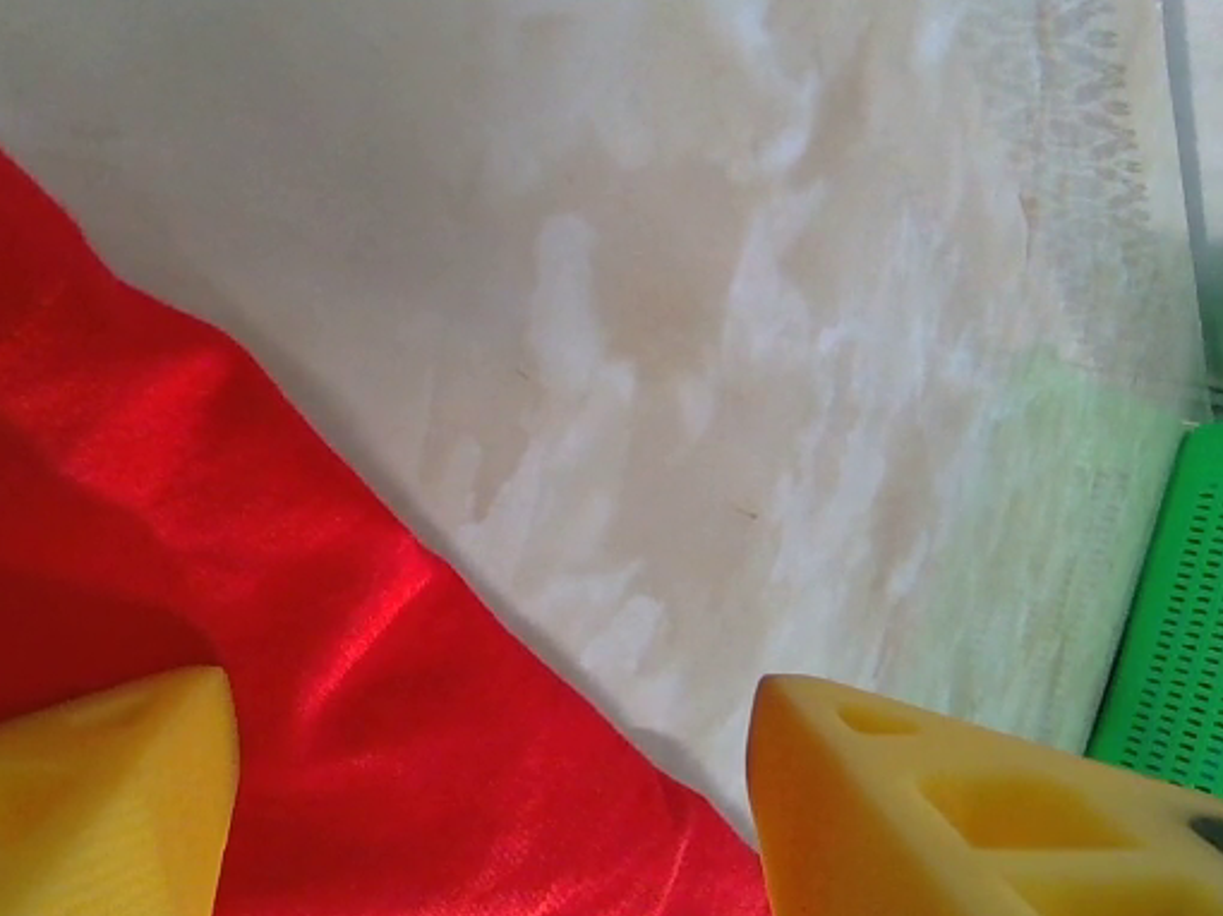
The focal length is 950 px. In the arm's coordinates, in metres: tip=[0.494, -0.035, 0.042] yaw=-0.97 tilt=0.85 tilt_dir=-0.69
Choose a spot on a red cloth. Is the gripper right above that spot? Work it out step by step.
Red cloth: at (22, 487)
Spot straight below the gripper: (366, 651)
Gap right in the image ≈ -0.034 m
Gap up in the image ≈ 0.028 m
Image right, in the arm's axes = (cos(yaw), sin(yaw)) = (cos(-0.97), sin(-0.97)) = (0.565, -0.825)
Image up, in the arm's axes = (-sin(yaw), cos(yaw)) = (0.825, 0.565)
Move = gap right × image right + gap up × image up = -0.034 × (0.565, -0.825) + 0.028 × (0.825, 0.565) = (0.004, 0.044) m
Goal = tip + move = (0.494, -0.035) + (0.004, 0.044) = (0.498, 0.009) m
Length of the move = √(0.004² + 0.044²) = 0.044 m
Lined up (within 0.02 m)? 0.044 ≥ 0.02, so no
